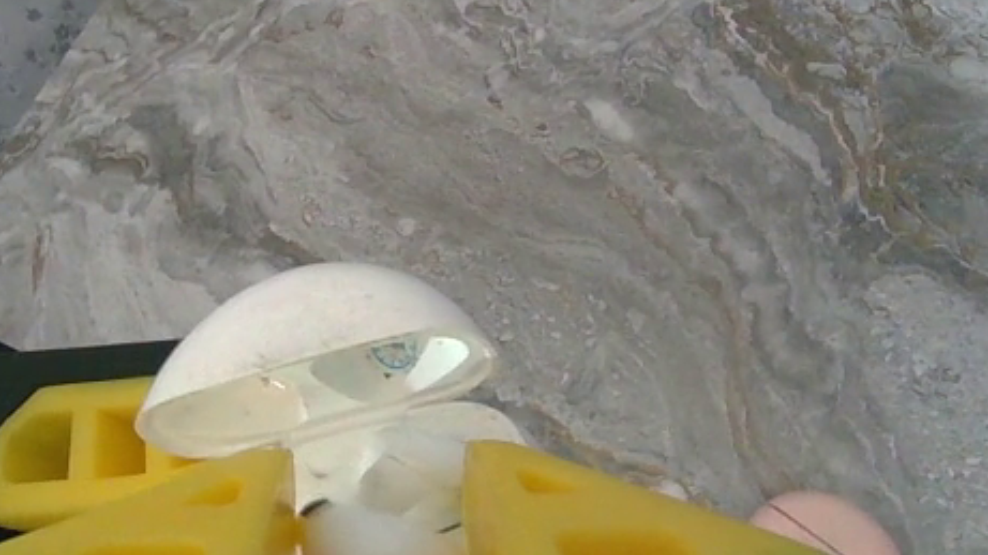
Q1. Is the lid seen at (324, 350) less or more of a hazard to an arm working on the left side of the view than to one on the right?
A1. more

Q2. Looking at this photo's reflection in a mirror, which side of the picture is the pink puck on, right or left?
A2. left

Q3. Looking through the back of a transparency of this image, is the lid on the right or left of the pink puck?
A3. right

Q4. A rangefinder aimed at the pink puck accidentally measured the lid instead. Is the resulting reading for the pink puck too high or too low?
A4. too low

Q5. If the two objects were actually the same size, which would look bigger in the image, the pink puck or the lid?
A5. the lid

